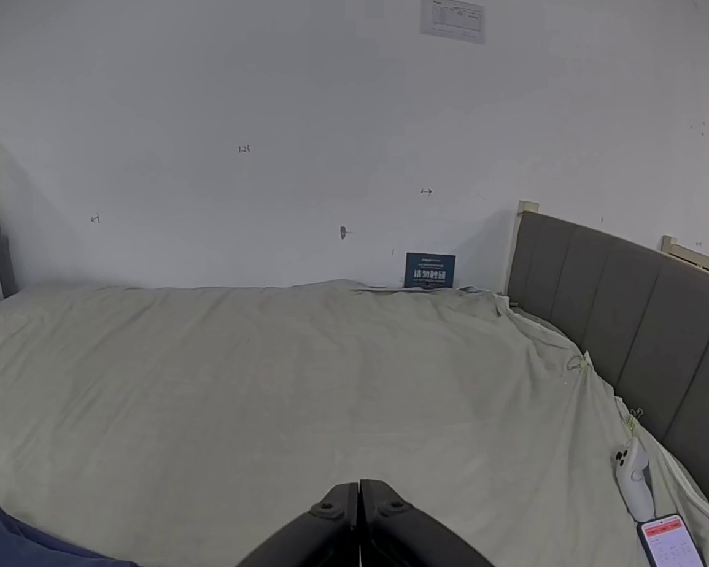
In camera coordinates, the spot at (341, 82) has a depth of 41 inches.
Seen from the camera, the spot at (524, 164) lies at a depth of 44 inches.
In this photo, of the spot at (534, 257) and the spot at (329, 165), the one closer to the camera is the spot at (534, 257).
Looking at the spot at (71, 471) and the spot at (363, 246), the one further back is the spot at (363, 246).
